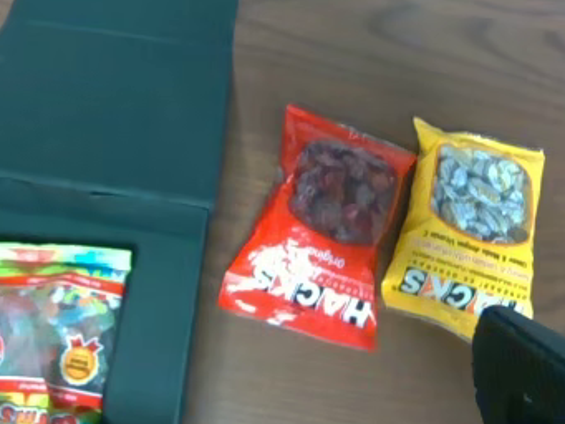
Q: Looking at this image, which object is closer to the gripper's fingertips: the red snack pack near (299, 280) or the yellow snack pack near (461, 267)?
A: red snack pack
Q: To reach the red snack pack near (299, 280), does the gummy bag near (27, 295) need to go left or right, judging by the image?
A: right
